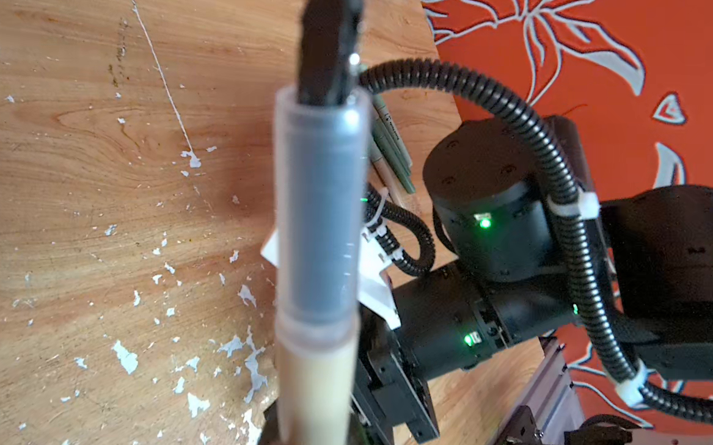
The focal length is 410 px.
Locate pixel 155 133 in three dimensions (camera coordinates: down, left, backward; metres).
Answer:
(-0.062, 0.150, -0.288)

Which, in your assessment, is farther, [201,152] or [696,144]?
[696,144]

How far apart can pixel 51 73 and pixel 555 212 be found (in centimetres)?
29.9

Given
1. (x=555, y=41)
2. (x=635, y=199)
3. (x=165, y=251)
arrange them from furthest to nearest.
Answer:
(x=555, y=41) → (x=165, y=251) → (x=635, y=199)

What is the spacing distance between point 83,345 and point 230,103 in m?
0.215

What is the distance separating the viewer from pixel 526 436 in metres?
0.588

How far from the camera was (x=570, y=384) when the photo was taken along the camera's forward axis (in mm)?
780

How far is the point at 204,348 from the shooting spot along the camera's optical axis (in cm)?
27.8

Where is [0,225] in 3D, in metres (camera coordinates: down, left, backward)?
(0.002, 0.196, -0.203)

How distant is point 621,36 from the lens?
2.207 ft

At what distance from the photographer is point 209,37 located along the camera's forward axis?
35.1 centimetres

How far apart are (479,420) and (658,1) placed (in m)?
0.605

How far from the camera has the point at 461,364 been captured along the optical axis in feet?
0.849

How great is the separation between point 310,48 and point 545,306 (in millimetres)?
231

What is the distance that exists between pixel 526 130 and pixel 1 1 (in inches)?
12.17

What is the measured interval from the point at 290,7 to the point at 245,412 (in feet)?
1.282

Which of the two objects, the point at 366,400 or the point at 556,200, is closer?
the point at 556,200

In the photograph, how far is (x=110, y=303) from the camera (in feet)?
0.778

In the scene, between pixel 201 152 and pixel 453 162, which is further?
pixel 201 152

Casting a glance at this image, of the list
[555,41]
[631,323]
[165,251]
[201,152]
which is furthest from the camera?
[555,41]

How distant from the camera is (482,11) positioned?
2.554 feet

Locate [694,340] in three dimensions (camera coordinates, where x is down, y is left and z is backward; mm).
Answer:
(47, -142, -199)

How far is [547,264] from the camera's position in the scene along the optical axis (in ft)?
0.708
